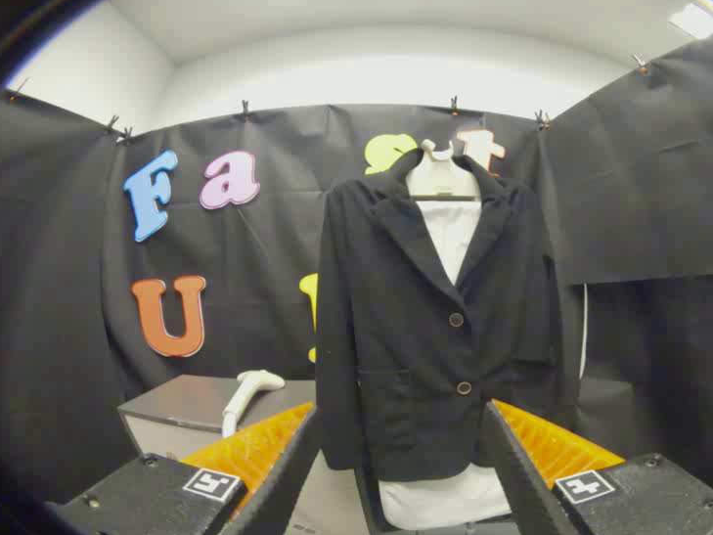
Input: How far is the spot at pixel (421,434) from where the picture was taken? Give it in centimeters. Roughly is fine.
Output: Roughly 44 cm from the viewpoint.
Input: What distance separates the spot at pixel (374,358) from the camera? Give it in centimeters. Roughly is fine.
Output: Roughly 48 cm from the viewpoint.
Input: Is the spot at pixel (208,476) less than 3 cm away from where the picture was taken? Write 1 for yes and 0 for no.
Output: 0
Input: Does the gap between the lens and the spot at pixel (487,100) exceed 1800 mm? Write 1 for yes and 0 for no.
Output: 0
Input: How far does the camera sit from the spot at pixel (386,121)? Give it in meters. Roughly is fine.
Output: About 1.04 m from the camera.
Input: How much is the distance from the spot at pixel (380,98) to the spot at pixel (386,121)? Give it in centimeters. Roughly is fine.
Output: It's about 15 cm.
